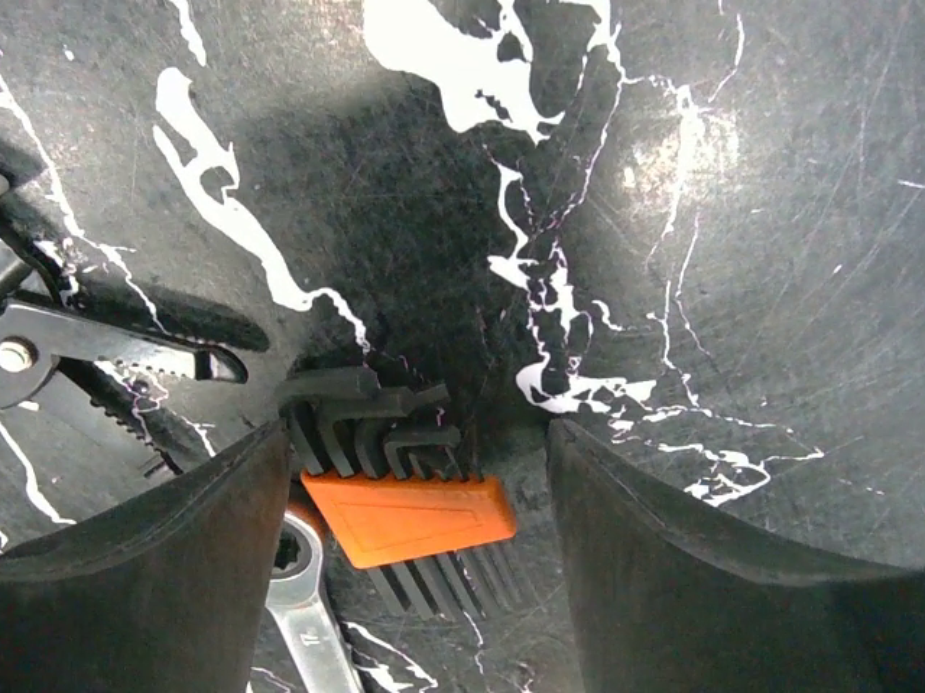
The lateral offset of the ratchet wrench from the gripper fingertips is 2.8 cm left.
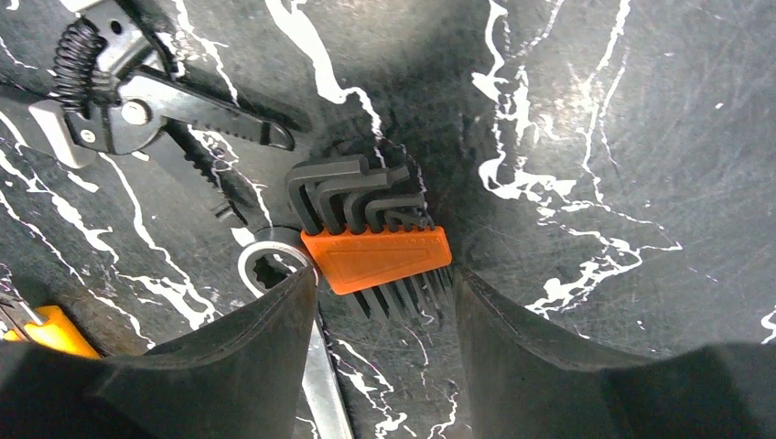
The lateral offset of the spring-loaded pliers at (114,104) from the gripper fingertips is 7.9 cm left.
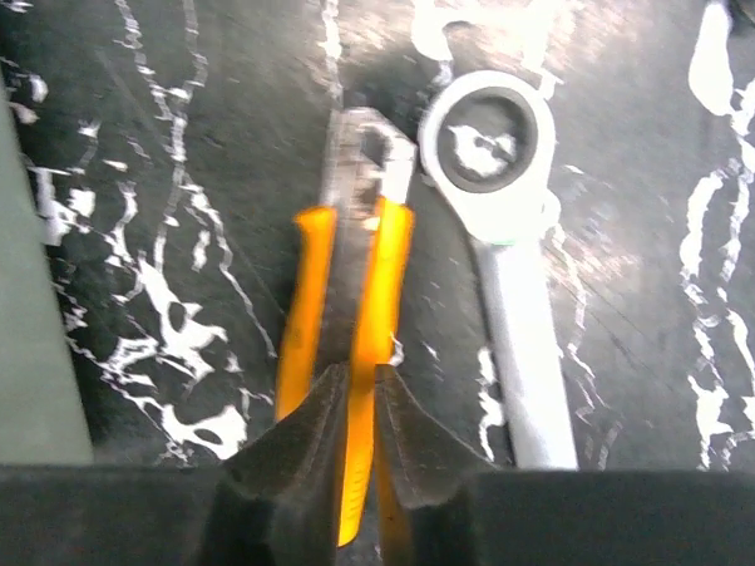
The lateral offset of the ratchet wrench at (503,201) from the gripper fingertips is 4.4 cm right.
